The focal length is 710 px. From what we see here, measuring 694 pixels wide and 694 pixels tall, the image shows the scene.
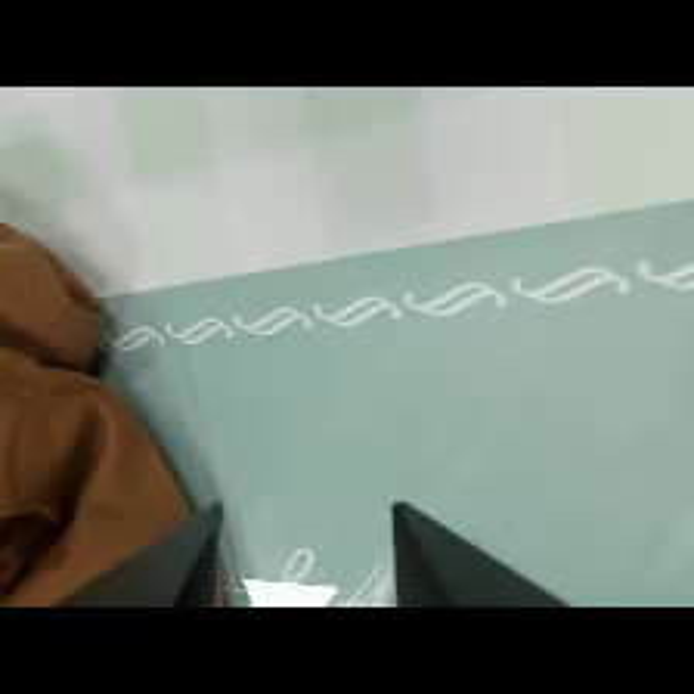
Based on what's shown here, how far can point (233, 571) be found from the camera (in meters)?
0.33

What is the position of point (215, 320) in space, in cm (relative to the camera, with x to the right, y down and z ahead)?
(-3.5, -2.6, 28.8)

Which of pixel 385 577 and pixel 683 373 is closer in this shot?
pixel 683 373

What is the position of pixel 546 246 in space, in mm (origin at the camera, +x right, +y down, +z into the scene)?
(74, -42, 215)

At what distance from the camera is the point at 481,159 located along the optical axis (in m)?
0.22

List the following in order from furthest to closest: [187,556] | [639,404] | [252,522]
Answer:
[252,522]
[639,404]
[187,556]

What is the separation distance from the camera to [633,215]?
202 mm

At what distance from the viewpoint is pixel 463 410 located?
245 mm

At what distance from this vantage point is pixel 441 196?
8.94 inches

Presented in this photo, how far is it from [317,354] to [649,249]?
117 mm

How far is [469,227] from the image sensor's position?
0.740ft

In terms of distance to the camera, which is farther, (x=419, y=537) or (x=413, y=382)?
(x=413, y=382)

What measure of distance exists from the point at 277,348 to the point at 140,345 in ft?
0.23

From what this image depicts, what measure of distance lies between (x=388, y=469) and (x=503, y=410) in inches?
2.03

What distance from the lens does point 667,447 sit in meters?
0.21

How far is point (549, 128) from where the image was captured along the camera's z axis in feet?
0.68

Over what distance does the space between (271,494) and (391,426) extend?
69 mm

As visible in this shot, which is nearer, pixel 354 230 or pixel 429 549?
pixel 429 549

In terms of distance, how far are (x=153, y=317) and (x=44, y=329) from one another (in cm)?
4.5

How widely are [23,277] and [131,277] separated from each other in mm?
44

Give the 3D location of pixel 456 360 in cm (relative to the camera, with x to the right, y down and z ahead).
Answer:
(5.3, -0.8, 24.1)

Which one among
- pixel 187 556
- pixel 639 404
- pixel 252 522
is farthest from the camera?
pixel 252 522

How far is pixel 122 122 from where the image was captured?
0.28 metres
